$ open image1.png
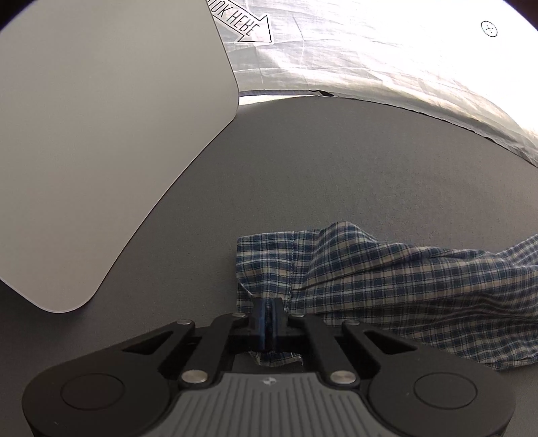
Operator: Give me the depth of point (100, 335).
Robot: 164 mm.
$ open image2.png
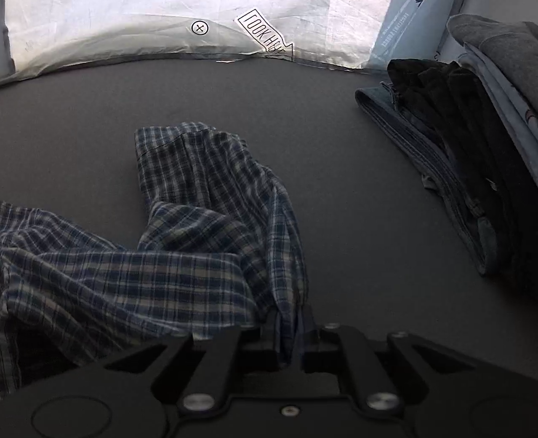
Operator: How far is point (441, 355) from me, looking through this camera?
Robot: 71 mm.
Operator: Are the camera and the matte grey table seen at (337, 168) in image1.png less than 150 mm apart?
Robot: No.
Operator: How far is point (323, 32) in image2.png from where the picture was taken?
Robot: 502 mm.
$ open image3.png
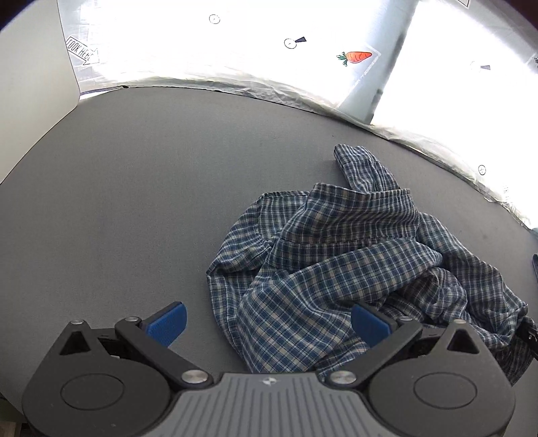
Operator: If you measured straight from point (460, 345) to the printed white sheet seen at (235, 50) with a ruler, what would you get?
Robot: 622 mm.
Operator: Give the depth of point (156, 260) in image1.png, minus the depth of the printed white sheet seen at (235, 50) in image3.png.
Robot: -245 mm.
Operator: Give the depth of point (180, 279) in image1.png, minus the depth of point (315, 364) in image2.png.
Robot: 92 mm.
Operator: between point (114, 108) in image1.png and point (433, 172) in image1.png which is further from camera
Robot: Point (433, 172) in image1.png.
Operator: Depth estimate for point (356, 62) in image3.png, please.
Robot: 394 mm.
